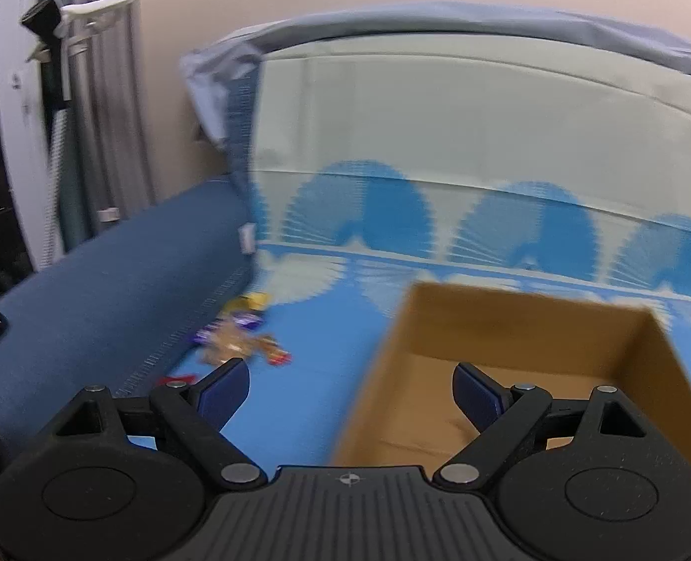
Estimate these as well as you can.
<question>Figure out whether point 273,169 or point 123,363 is nearer the camera. Tell me briefly.</question>
<answer>Point 123,363.</answer>
<question>What is the depth value of point 379,237, in cm? Tell me briefly.</question>
<answer>63.7 centimetres or so.</answer>
<question>What's the depth of point 285,41 in this frame, in cm? Tell me briefly.</question>
<answer>Somewhere near 59.0 centimetres.</answer>
<question>What depth would a depth sensor at the camera report for point 255,225, in cm? Tell me briefly.</question>
<answer>Somewhere near 66.4 centimetres.</answer>
